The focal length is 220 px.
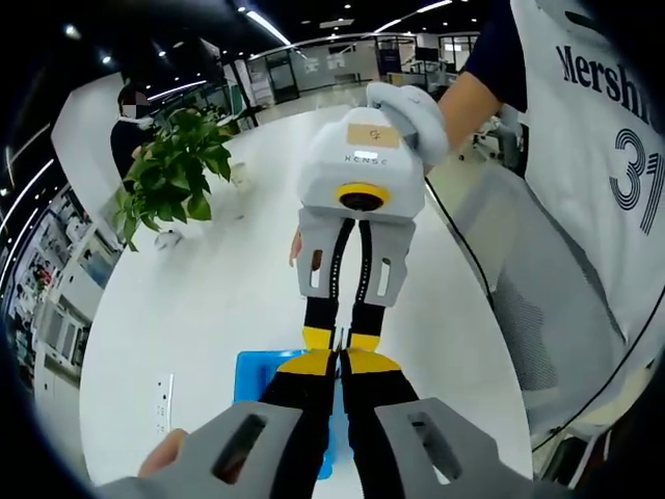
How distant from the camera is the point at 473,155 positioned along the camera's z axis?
200.3 cm

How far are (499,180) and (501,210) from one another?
0.052 metres

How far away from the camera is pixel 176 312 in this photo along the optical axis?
37.6 cm

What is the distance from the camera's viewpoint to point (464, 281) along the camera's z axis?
1.046 ft

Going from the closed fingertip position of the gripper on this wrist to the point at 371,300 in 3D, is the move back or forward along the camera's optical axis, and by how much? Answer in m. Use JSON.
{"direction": "forward", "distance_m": 0.031}

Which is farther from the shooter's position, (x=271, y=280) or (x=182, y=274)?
(x=182, y=274)

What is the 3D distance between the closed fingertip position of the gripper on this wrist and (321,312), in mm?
39

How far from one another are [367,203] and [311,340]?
0.101m

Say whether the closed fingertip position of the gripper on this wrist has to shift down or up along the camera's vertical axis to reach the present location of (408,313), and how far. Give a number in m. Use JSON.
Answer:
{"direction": "down", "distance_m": 0.036}

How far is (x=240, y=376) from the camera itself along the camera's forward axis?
0.763ft

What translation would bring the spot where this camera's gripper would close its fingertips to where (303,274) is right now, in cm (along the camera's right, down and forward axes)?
(-2.6, -4.1, 3.8)

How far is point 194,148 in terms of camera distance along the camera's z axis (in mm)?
384

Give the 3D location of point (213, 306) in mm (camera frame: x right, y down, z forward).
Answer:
(-242, 111, 375)

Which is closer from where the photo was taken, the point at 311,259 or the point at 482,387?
the point at 311,259

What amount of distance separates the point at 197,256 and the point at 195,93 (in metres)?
6.144

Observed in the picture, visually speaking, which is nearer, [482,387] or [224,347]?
[482,387]

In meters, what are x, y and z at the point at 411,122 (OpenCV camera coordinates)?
(0.041, -0.068, 0.097)

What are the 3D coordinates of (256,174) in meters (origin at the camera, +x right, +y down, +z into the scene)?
(-0.295, -0.281, 0.738)

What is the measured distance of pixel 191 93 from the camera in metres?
3.622

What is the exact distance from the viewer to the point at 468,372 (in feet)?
0.736

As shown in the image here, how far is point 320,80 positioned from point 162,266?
242.50 inches

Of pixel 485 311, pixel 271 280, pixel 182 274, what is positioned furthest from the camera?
pixel 182 274

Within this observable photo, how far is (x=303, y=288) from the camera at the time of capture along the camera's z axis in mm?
152

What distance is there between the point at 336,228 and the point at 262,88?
6.548 meters

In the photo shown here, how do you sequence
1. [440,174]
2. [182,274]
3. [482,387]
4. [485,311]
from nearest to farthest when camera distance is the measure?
[482,387], [485,311], [182,274], [440,174]

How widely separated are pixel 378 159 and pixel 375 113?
33 mm

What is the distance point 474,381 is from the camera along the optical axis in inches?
8.41
